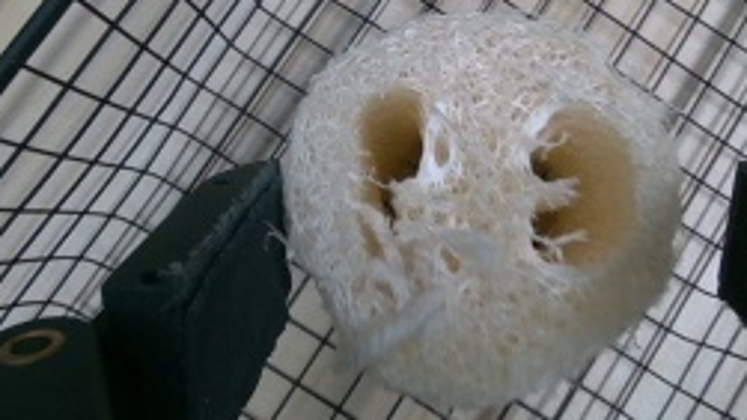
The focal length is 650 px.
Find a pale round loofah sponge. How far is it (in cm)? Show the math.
Position in the image: (483, 171)
Opposite edges: (480, 16), (480, 403)
Size in the image = 403 - 16 = 387 px
Physical size ≈ 5.9 cm
Distance from the camera = focal length · physical size / size in the image = 650 · 5.9 / 387 = 9.9 cm
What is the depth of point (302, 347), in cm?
16.9
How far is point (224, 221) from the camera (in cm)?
7.6
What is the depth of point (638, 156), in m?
0.098
